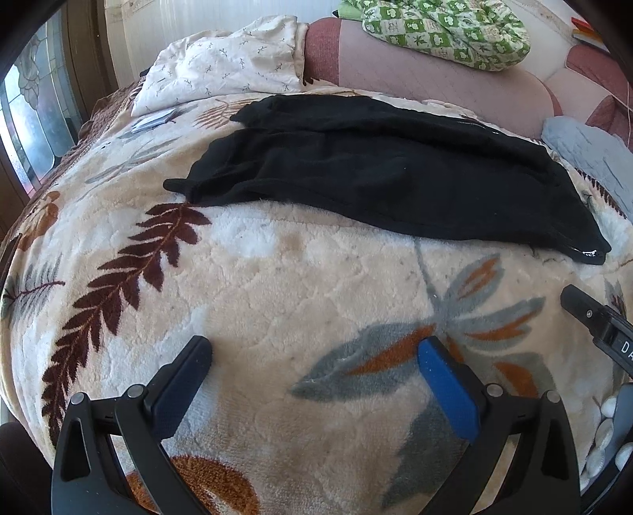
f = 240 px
Out of the spot at <450, 161> and the white pillow @ <225, 74>, which is closer in?
That would be the spot at <450, 161>.
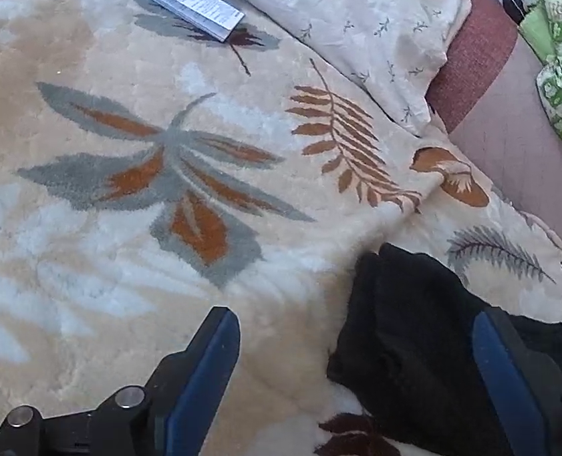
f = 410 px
Out of the spot at <555, 306> and the spot at <45, 230>, which is closer in?
That would be the spot at <45, 230>.
